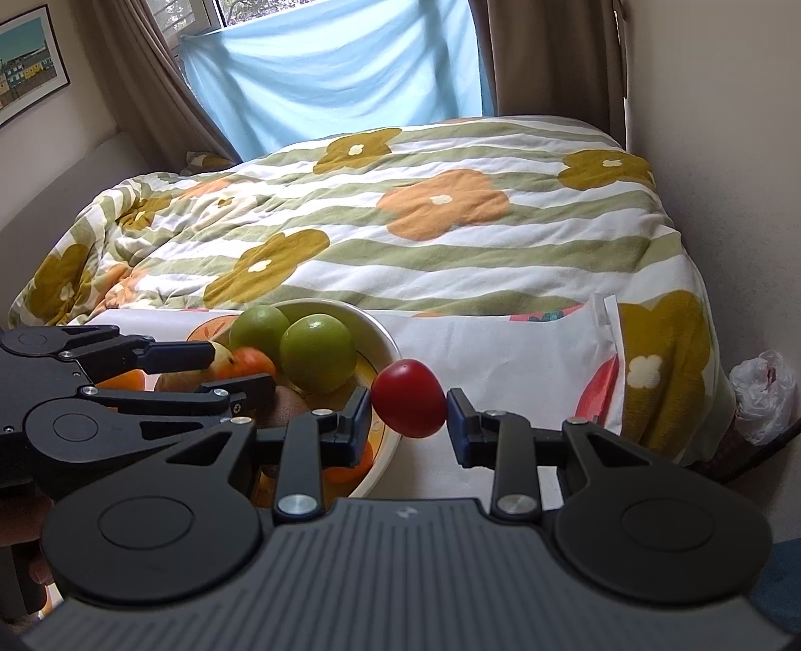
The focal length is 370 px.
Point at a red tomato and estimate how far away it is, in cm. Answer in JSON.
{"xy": [409, 398], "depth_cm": 13.5}
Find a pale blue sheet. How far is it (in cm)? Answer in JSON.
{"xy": [340, 64], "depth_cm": 127.1}
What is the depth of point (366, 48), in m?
1.216
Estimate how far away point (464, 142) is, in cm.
95.4
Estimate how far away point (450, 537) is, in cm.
5.0
